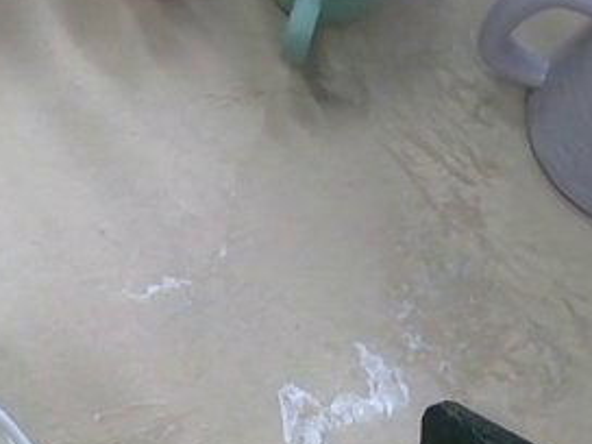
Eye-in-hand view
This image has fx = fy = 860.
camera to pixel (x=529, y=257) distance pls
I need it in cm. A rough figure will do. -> 40 cm
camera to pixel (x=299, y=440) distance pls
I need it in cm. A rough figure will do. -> 35 cm
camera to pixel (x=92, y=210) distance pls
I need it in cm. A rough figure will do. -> 37 cm
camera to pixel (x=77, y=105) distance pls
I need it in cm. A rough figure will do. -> 39 cm
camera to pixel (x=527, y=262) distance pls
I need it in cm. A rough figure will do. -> 40 cm
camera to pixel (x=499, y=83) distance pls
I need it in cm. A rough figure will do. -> 44 cm
